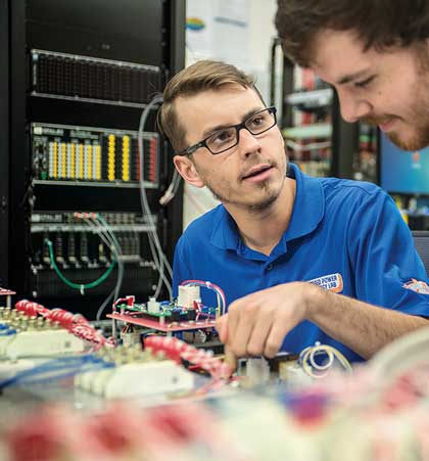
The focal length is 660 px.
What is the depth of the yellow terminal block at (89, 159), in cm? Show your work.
Edges: (89, 144), (89, 177)
Real span ~ 14.4 cm
Span in pixels = 177 - 144 = 33 px
Distance = focal length * real span / span in pixels = 660 * 14.4 / 33 = 288.0 cm
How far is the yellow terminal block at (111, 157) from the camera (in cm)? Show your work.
Edges: (111, 134), (111, 181)
Real span ~ 21.0 cm
Span in pixels = 181 - 134 = 47 px
Distance = focal length * real span / span in pixels = 660 * 21.0 / 47 = 294.9 cm
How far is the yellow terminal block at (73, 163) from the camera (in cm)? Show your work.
Edges: (73, 143), (72, 178)
Real span ~ 15.3 cm
Span in pixels = sqrt((73 - 72)**2 + (178 - 143)**2) = 35 px
Distance = focal length * real span / span in pixels = 660 * 15.3 / 35 = 288.5 cm
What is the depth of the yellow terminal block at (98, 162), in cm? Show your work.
Edges: (98, 145), (98, 180)
Real span ~ 15.5 cm
Span in pixels = 180 - 145 = 35 px
Distance = focal length * real span / span in pixels = 660 * 15.5 / 35 = 292.3 cm
